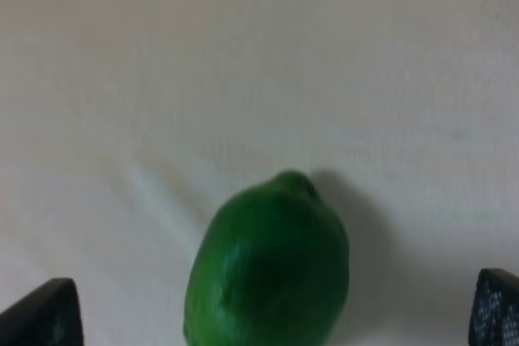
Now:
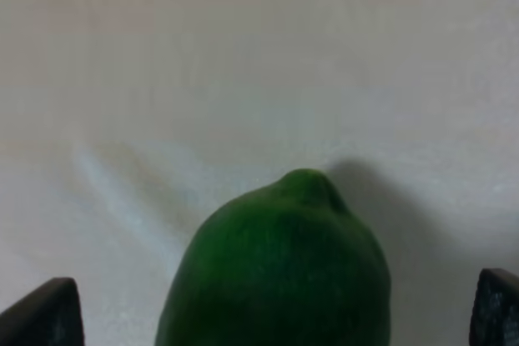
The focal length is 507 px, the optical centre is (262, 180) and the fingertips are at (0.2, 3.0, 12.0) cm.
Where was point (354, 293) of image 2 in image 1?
[326, 244]
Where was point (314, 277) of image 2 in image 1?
[298, 232]
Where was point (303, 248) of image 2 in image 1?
[291, 215]
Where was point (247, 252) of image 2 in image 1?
[255, 215]
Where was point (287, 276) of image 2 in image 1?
[281, 231]
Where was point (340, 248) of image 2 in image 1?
[315, 217]
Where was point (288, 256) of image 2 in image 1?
[280, 220]
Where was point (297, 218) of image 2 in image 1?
[287, 195]
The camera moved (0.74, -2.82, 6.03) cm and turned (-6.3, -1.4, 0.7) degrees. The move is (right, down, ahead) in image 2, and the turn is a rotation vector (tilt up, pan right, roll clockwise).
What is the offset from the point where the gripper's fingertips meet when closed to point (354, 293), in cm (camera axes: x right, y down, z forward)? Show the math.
Match in image 1: (326, 244)
Lens distortion: small
Corrected for the turn = (326, 244) rotated by (6.3, 1.4, -0.7) degrees = (339, 187)
Parallax in y = 187 - 293 = -106 px
Pixels from centre = 187 - 180 = 7 px
Depth = (focal length · move down - pixels from centre · move ahead) / parallax = (507 · (-2.82) - 7 · 6.03) / (-106) = (-1429.74 - 42.21) / (-106) = -1471.95 / (-106) = 13.9 cm
Right of the camera = (x - centre x) · depth / focal length = (354 - 262) · 13.9 / 507 = 2.5 cm
Down from the camera = (y - centre y) · depth / focal length = (293 - 180) · 13.9 / 507 = 3.1 cm
From the fingertips = (right, down, depth) - fingertips = (2.5, 3.1, 13.9) - (0.2, 3.0, 12.0) = (2.3, 0.1, 1.9) cm
Between the fingers? no
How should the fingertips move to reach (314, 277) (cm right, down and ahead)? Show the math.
Match in image 1: (298, 232)
Lens distortion: small
Corrected for the turn = (298, 232) rotated by (6.3, 1.4, -0.7) degrees = (311, 176)
Parallax in y = 176 - 277 = -101 px
Pixels from centre = 176 - 180 = -4 px
Depth = (focal length · move down - pixels from centre · move ahead) / parallax = (507 · (-2.82) - (-4) · 6.03) / (-101) = (-1429.74 - (-24.12)) / (-101) = -1405.62 / (-101) = 13.9 cm
Right of the camera = (x - centre x) · depth / focal length = (314 - 262) · 13.9 / 507 = 1.4 cm
Down from the camera = (y - centre y) · depth / focal length = (277 - 180) · 13.9 / 507 = 2.7 cm
From the fingertips = (right, down, depth) - fingertips = (1.4, 2.7, 13.9) - (0.2, 3.0, 12.0) = (1.2, -0.3, 1.9) cm
Between the fingers? no
